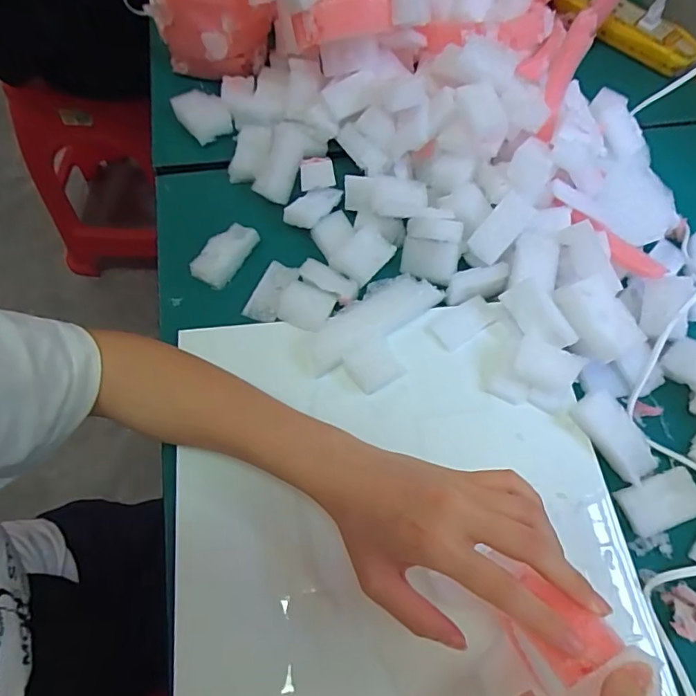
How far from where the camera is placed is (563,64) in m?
0.43

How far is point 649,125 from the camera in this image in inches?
21.69

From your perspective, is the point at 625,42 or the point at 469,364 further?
the point at 625,42

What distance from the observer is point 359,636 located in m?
0.32

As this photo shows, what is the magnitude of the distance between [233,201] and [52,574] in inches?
14.37

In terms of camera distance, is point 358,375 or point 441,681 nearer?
point 441,681

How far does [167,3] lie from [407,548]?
500 mm

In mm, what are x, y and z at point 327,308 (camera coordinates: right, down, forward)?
(-16, -32, 417)

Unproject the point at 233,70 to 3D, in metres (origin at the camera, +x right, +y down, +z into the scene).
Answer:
(-0.116, -0.282, 0.535)

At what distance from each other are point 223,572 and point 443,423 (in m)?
0.18

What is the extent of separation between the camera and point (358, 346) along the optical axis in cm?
39.8

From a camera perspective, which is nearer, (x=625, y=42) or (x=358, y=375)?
(x=358, y=375)

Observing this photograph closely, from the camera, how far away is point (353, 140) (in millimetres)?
472

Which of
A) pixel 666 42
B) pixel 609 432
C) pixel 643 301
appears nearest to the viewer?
pixel 609 432

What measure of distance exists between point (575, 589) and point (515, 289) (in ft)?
0.73

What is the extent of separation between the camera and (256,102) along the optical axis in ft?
1.64

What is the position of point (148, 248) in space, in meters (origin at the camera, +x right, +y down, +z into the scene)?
(-0.457, -0.227, 1.203)

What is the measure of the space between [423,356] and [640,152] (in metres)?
0.30

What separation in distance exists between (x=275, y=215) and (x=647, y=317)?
1.053 feet

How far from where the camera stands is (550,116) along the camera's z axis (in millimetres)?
443

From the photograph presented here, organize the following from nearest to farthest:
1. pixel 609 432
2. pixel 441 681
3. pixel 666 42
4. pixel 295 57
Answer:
pixel 441 681
pixel 609 432
pixel 295 57
pixel 666 42

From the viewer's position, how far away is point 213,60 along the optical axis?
1.674 feet

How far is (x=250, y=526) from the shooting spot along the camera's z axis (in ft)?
1.14
